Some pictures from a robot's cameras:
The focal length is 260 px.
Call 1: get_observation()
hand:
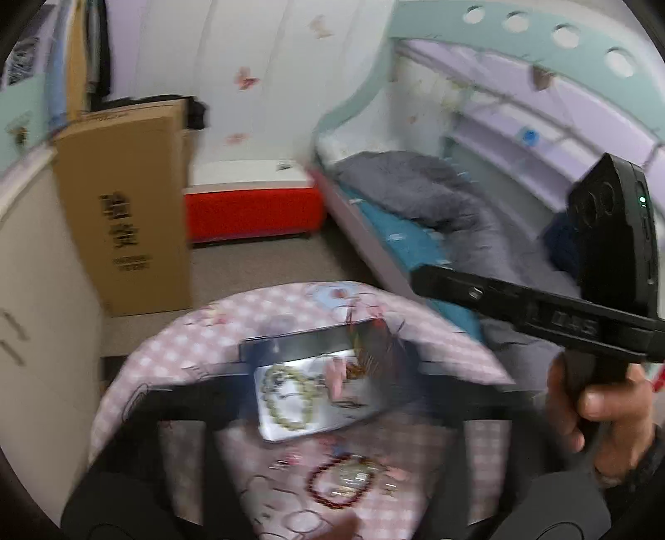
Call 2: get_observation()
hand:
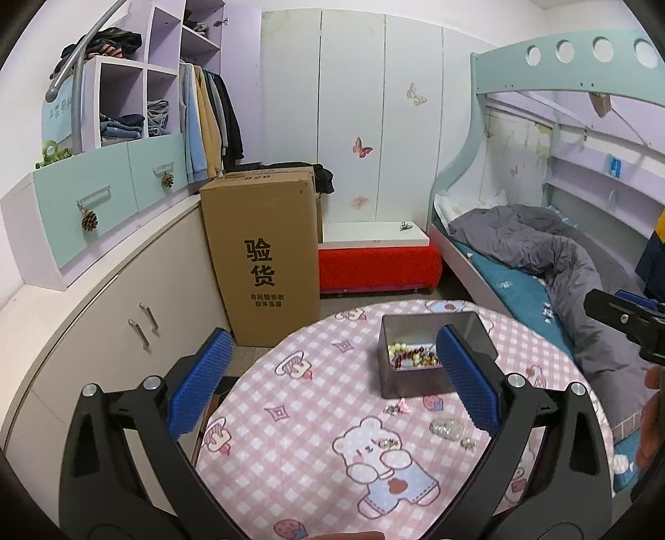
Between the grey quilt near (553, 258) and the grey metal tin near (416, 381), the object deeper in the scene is the grey quilt.
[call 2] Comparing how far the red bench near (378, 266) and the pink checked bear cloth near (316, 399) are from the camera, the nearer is the pink checked bear cloth.
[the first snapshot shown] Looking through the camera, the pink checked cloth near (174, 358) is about 0.225 meters away.
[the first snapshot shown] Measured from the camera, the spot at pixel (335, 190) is 1.329 meters away.
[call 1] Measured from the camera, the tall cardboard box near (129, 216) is 0.626 meters away.
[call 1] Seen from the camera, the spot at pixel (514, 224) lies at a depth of 1.134 meters.
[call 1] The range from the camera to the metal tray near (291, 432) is 0.203 meters.
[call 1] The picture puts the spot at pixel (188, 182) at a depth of 1.049 meters.
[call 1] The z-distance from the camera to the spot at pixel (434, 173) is 1.418 meters.
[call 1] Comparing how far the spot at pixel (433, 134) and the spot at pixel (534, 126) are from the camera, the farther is the spot at pixel (433, 134).
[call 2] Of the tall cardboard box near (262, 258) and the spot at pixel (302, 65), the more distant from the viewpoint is the spot at pixel (302, 65).
